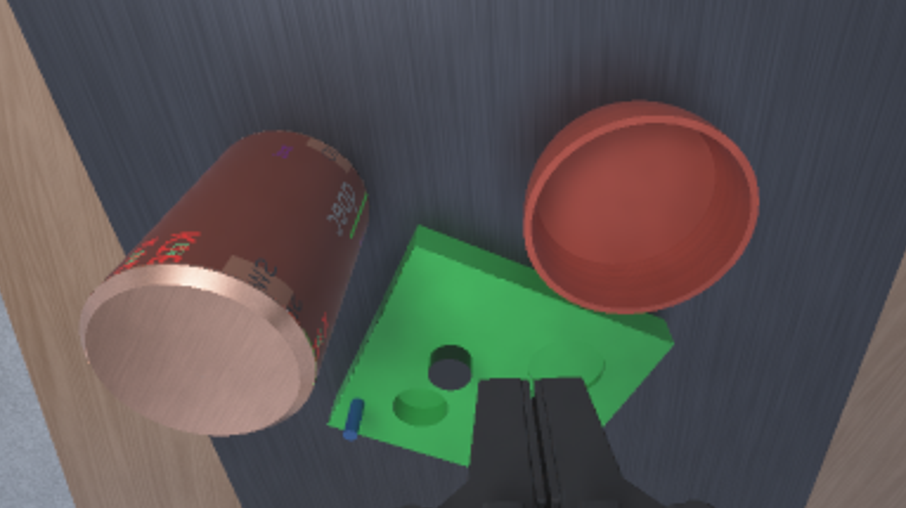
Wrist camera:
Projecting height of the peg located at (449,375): 11 mm
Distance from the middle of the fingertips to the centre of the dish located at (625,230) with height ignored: 60 mm
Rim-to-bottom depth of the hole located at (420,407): 13 mm
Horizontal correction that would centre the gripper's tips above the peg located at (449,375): 117 mm
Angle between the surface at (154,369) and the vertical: 90°
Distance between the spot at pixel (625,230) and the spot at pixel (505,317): 74 mm
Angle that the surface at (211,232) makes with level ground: 90°
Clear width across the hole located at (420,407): 32 mm
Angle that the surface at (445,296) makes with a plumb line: 90°
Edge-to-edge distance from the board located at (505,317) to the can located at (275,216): 23 mm
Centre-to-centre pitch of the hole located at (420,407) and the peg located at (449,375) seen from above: 41 mm
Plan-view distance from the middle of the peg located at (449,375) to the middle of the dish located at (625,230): 125 mm
